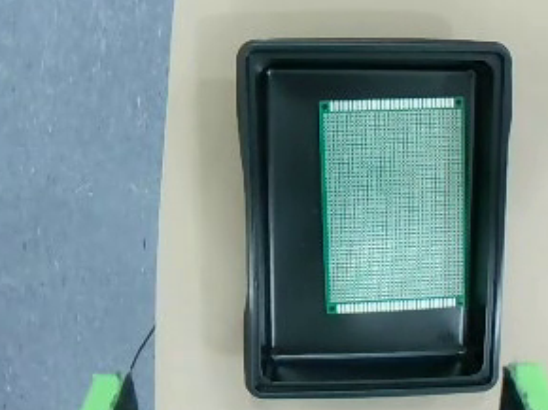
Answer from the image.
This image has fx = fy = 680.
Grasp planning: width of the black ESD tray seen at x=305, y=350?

13.2 cm

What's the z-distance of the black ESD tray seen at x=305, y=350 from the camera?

38.1 cm

